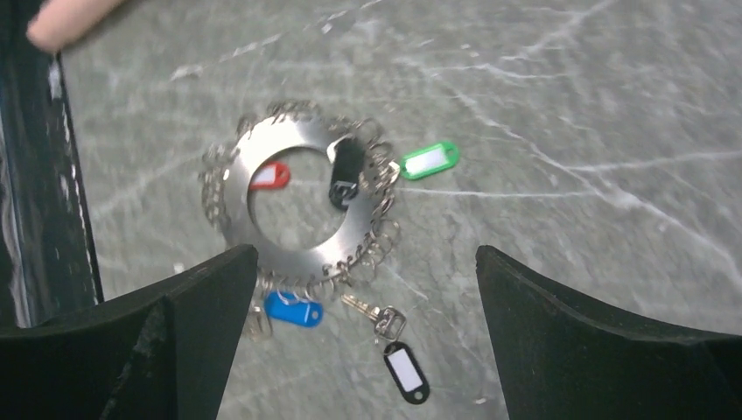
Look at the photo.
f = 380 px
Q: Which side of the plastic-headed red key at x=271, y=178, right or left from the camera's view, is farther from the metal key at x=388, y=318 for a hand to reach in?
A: left
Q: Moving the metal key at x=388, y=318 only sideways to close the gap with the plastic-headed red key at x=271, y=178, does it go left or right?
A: left
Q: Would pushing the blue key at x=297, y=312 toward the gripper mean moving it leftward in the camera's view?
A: no
